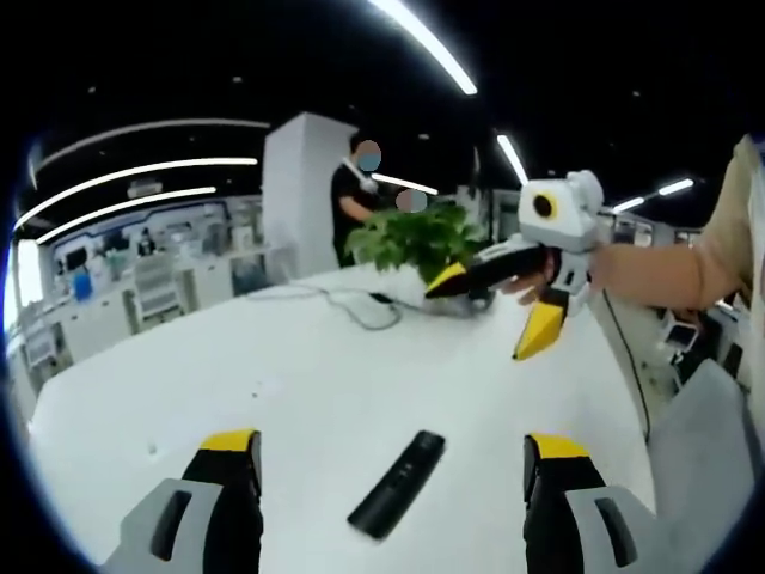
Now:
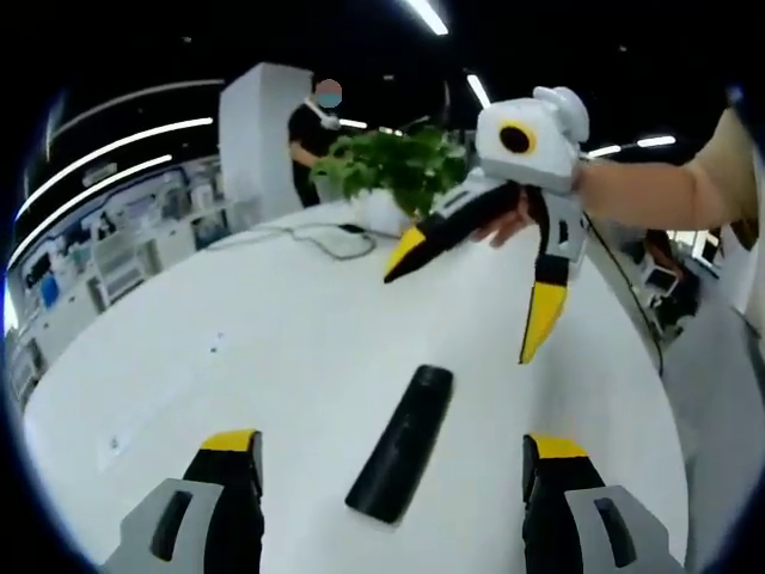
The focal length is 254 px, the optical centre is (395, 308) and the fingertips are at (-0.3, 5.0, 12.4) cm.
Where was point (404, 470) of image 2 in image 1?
[395, 503]
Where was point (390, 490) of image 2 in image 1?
[382, 516]
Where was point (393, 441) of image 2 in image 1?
[389, 483]
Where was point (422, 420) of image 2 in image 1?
[415, 471]
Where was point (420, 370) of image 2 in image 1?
[419, 434]
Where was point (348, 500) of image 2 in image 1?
[350, 518]
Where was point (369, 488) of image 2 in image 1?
[368, 511]
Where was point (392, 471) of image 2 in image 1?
[386, 503]
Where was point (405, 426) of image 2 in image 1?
[401, 473]
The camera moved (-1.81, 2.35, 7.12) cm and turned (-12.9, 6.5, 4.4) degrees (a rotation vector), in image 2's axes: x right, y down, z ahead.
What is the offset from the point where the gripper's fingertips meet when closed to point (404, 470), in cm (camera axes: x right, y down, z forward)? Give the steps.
Match in image 1: (395, 503)
Lens distortion: too large to triangulate
Depth by eye ≈ 15.8 cm
Right of the camera ≈ 0.7 cm
Down from the camera ≈ 11.9 cm
From the fingertips = (right, down, depth) - fingertips = (0.7, 11.9, 15.8) - (-0.3, 5.0, 12.4) = (1.0, 6.9, 3.4) cm
If I closed now, would that point be between the fingertips? no
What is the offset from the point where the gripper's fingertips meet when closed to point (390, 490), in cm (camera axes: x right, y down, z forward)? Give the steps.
Match in image 1: (382, 516)
Lens distortion: too large to triangulate
Depth by eye ≈ 14.3 cm
Right of the camera ≈ -0.3 cm
Down from the camera ≈ 12.7 cm
From the fingertips = (right, down, depth) - fingertips = (-0.3, 12.7, 14.3) - (-0.3, 5.0, 12.4) = (0.0, 7.7, 1.9) cm
If I closed now, would that point be between the fingertips? no
